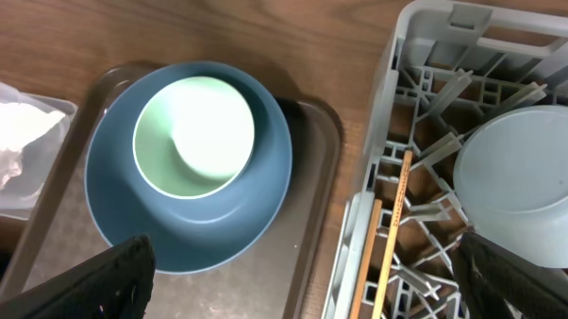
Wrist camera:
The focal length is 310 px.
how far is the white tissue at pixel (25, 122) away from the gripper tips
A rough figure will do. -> Estimated at 39 centimeters.
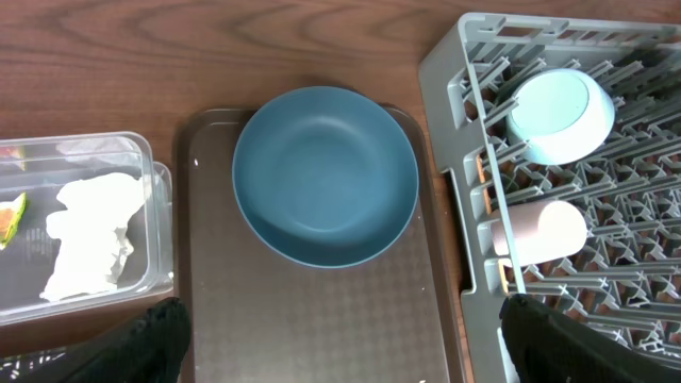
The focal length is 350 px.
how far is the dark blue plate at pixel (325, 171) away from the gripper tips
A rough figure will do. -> Estimated at 33 centimeters.
